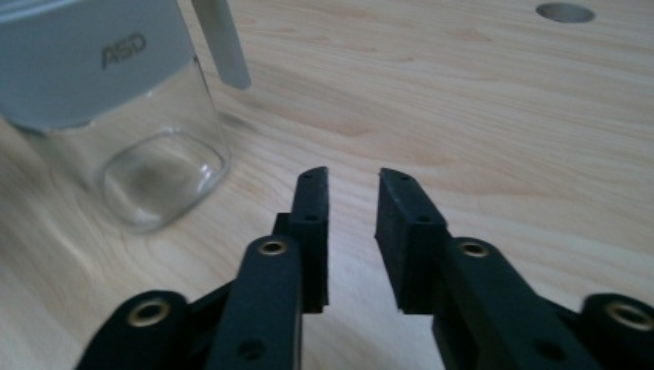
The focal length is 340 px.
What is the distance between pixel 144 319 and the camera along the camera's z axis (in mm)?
57

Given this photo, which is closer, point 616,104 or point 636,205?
point 636,205

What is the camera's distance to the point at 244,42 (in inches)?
12.15

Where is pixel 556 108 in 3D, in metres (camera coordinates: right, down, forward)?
(0.155, -0.051, 0.225)

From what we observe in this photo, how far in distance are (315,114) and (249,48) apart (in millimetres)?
118

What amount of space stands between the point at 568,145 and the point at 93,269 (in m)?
0.27

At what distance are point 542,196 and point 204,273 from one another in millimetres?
177

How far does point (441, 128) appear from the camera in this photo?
0.22 meters

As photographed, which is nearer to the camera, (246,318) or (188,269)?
(246,318)

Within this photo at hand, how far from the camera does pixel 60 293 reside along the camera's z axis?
15.3 centimetres

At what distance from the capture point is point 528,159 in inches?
7.70

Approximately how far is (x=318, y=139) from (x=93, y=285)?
142 millimetres

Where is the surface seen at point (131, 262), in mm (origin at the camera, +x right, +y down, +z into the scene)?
(-95, 38, 162)

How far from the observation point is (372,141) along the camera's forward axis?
0.696 ft

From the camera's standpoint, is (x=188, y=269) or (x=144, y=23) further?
(x=188, y=269)

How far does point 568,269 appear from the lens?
0.15m

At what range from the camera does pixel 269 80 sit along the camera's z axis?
0.864 feet

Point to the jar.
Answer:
(116, 100)
